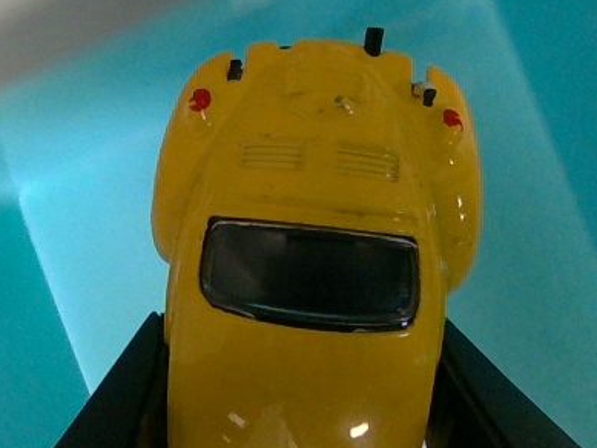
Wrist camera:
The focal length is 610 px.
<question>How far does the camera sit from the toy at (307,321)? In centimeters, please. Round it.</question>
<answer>7 cm</answer>
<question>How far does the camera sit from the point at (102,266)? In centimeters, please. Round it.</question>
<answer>28 cm</answer>
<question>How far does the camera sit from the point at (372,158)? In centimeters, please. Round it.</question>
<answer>8 cm</answer>
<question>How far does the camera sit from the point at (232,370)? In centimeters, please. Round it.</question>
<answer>7 cm</answer>
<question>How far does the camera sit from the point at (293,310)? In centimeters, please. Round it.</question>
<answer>7 cm</answer>
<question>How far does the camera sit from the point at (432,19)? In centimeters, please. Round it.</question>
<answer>25 cm</answer>
